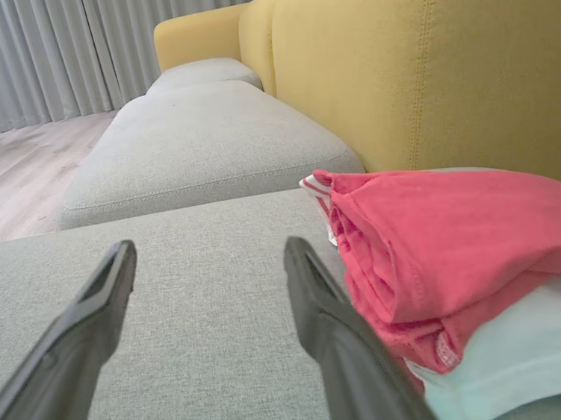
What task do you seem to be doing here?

Picking up clothes from a sofa

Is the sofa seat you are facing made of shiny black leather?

No, the seat is covered in light grey fabric.

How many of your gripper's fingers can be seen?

Two

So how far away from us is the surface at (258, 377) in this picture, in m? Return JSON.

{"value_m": 0.204}

